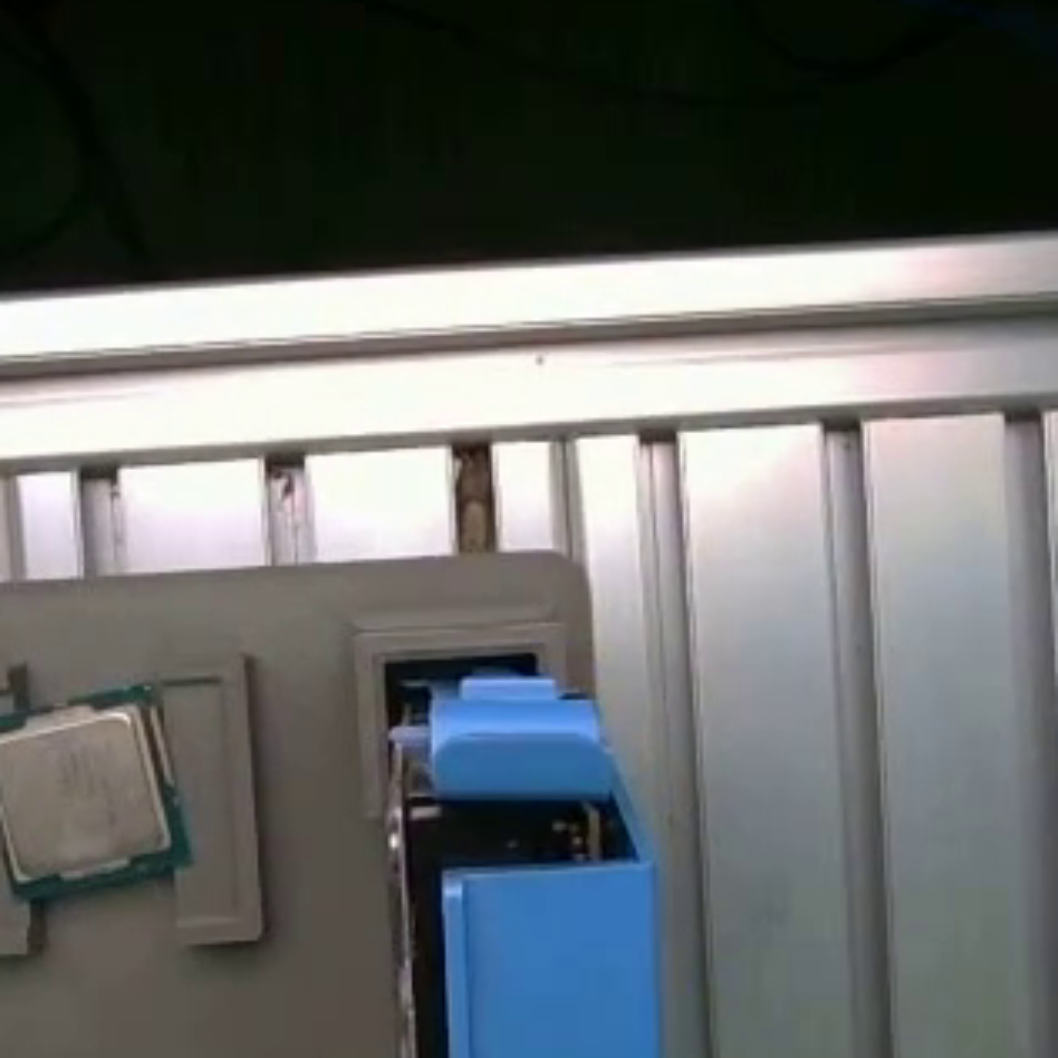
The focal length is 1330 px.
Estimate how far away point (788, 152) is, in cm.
109.3
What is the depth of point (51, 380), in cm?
28.1
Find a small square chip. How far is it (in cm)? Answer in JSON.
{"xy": [82, 785], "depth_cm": 26.3}
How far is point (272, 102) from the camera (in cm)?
108.9
